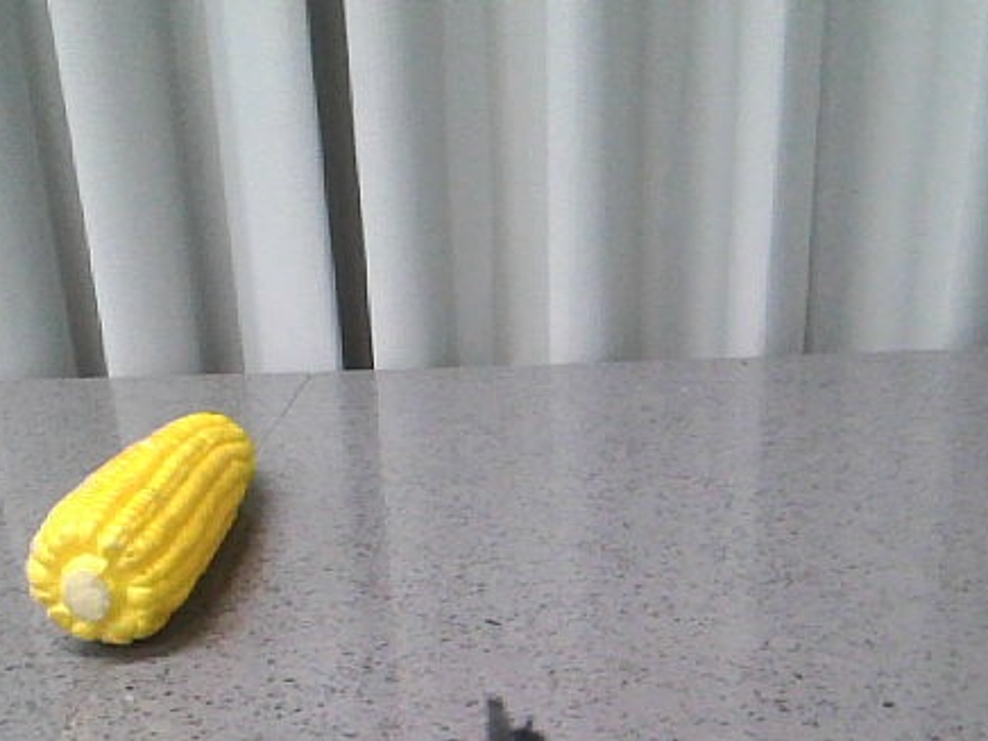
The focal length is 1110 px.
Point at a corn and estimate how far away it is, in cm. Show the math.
Pixel: (146, 524)
Opposite edges: (95, 472), (201, 578)
Span in pixels = sqrt((201 - 95)^2 + (578 - 472)^2) = 150 px
Physical span ≈ 5.1 cm
Depth = focal length * physical span / span in pixels = 1110 * 5.1 / 150 = 37.7 cm
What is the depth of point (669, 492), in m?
0.481
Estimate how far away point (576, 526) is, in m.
0.450
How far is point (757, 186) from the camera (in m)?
0.658
